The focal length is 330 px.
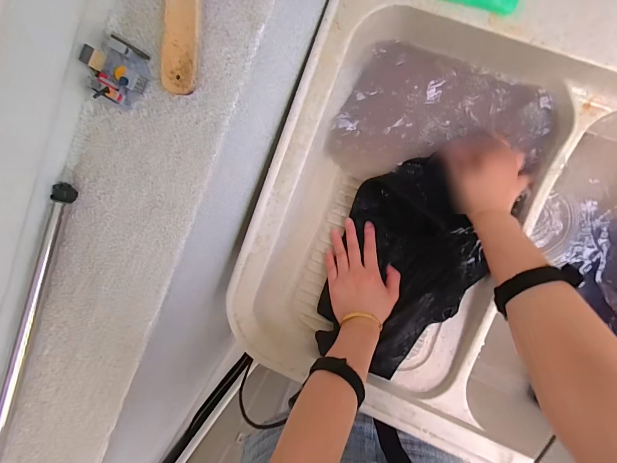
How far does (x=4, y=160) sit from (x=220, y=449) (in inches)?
29.89

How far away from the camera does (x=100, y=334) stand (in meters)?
0.366

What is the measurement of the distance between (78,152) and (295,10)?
27.4cm

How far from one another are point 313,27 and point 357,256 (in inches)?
12.31

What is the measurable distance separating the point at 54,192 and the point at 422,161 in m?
0.474

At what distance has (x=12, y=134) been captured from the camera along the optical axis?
0.271 meters

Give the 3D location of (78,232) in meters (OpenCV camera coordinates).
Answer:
(-0.250, 0.001, 0.357)

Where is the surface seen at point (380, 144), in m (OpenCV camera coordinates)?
(0.112, -0.136, 0.513)

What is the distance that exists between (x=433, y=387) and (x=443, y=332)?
0.267ft

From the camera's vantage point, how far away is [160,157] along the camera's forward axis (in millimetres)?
333

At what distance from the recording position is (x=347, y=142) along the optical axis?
515mm

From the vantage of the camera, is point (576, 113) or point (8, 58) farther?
point (576, 113)

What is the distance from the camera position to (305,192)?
529mm

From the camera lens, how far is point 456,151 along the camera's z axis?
0.468 meters

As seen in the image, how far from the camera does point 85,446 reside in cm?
38.1

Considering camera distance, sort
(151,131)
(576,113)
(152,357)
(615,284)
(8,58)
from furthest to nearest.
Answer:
(615,284) → (576,113) → (152,357) → (151,131) → (8,58)

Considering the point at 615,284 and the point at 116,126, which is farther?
the point at 615,284

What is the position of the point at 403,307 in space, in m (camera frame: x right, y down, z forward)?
(0.137, 0.110, 0.474)

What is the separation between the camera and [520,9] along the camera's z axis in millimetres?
382

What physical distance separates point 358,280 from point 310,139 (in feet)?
0.671

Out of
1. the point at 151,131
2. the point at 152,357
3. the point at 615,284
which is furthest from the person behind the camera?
the point at 615,284

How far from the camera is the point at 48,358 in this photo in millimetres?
377
